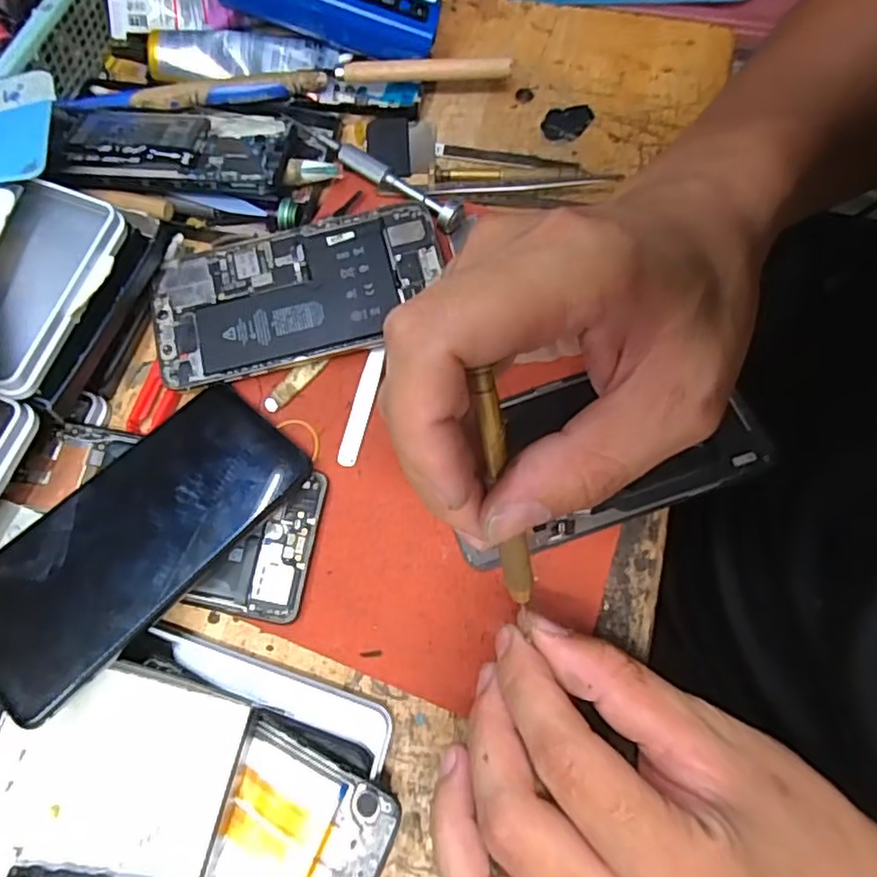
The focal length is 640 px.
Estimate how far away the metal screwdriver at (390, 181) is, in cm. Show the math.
Edges: (293, 119), (457, 228)
True size across the view: about 11.2 cm
Size in the image = sqrt((457 - 293)^2 + (228 - 119)^2) = 197 px
Distance = focal length * true size / size in the image = 640 * 11.2 / 197 = 36.4 cm
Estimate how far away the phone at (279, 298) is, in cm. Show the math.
Edges: (154, 329), (444, 263)
True size across the view: about 15.6 cm
Size in the image = sqrt((444 - 154)^2 + (329 - 263)^2) = 297 px
Distance = focal length * true size / size in the image = 640 * 15.6 / 297 = 33.6 cm
